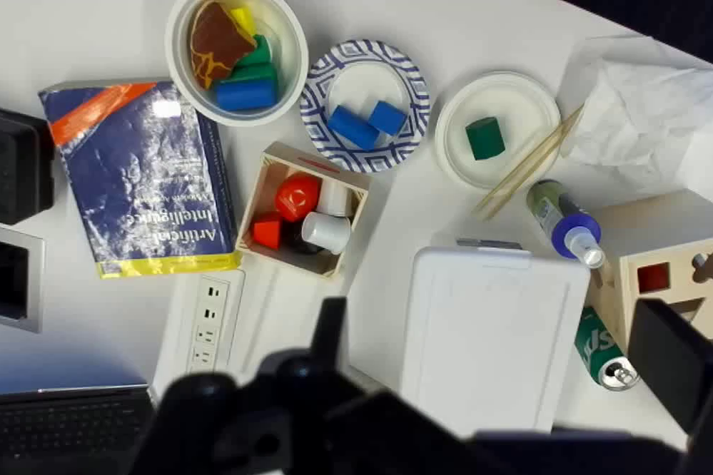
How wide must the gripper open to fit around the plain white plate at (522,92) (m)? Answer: 0.151 metres
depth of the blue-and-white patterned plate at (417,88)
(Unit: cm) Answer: 61.4 centimetres
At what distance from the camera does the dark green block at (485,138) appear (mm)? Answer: 629 millimetres
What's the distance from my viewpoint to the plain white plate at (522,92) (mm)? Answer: 634 millimetres
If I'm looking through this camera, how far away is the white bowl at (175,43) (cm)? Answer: 57.1 centimetres
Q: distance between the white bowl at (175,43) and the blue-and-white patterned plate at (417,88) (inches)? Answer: 10.7 inches
